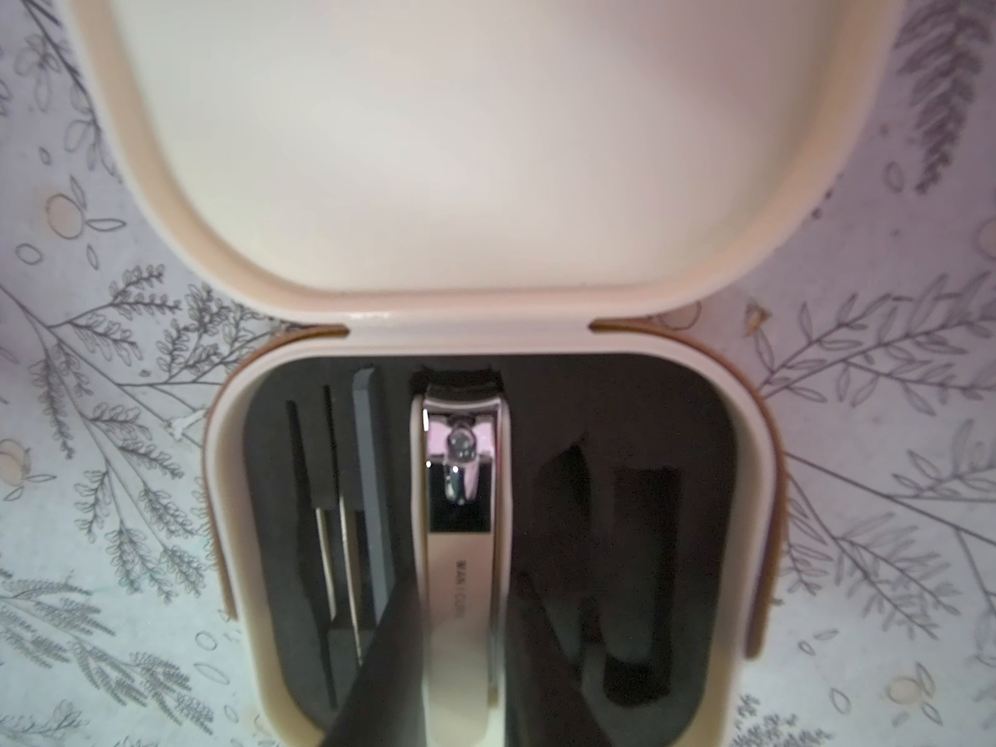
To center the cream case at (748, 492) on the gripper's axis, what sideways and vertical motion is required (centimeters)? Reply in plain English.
The in-plane displacement from the gripper axis to the cream case at (748, 492) amounts to 6.1 centimeters to the right and 2.5 centimeters up.
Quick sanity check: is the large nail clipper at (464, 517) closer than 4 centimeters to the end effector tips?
Yes.
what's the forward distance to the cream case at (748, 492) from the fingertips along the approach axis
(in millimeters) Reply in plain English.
Along where the gripper points, the separation between its tips and the cream case at (748, 492) is 8 millimeters.
